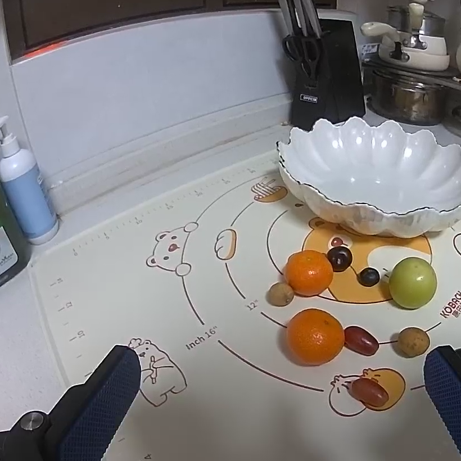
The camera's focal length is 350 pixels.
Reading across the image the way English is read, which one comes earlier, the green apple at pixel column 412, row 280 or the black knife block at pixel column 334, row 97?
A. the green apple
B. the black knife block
B
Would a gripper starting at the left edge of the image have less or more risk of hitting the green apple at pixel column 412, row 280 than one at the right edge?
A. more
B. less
B
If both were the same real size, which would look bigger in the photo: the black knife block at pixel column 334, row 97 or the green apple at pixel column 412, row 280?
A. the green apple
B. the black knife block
A
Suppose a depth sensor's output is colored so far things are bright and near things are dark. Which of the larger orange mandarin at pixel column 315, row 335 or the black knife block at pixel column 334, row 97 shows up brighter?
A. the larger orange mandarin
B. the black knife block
B
